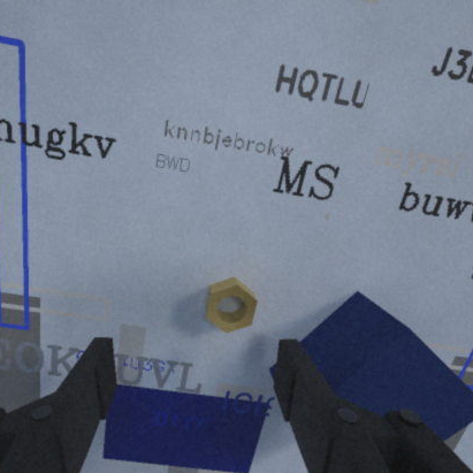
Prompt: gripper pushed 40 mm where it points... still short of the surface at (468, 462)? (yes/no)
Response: No

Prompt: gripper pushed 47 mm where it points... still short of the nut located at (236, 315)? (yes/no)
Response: No

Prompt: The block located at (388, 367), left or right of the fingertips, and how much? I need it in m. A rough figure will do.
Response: 0.07 m to the right, roughly.

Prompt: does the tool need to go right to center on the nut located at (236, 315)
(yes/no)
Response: Yes

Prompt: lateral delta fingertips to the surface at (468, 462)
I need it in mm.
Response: Should be 151 mm to the right.

